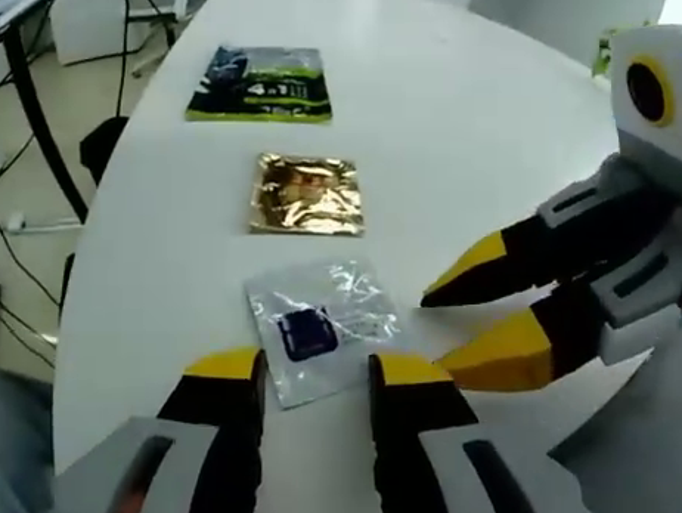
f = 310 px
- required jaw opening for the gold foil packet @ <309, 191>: 2.5 in
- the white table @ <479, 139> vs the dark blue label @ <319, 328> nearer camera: the dark blue label
